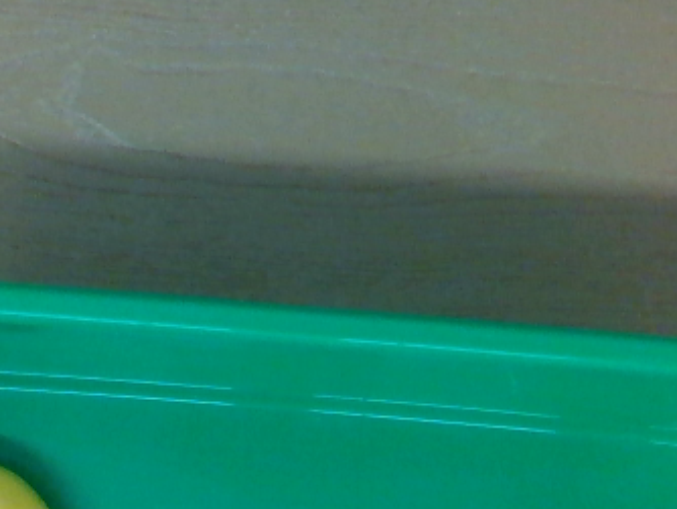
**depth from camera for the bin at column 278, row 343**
39.7 cm

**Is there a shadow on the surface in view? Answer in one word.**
Yes

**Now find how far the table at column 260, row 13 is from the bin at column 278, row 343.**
19.3 cm

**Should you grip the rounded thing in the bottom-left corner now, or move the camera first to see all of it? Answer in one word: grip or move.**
Move

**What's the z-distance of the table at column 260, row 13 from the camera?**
53.6 cm

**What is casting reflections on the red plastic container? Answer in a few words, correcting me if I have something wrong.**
The container is green, not red.

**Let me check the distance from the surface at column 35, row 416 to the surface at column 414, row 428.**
15.9 cm

